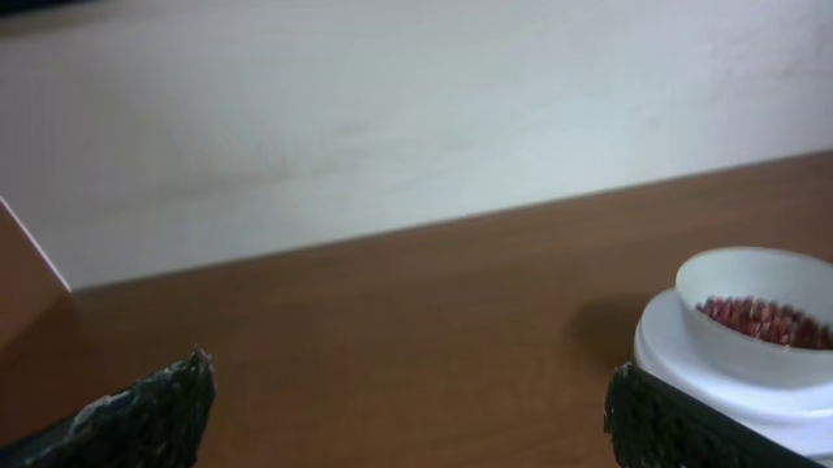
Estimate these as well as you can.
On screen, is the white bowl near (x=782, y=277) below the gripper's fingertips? no
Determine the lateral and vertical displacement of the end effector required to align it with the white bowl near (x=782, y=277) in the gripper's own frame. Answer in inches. right by 11.6 inches, down by 4.2 inches
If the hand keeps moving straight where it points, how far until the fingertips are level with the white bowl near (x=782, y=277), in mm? around 218 millimetres
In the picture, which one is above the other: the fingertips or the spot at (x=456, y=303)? the spot at (x=456, y=303)
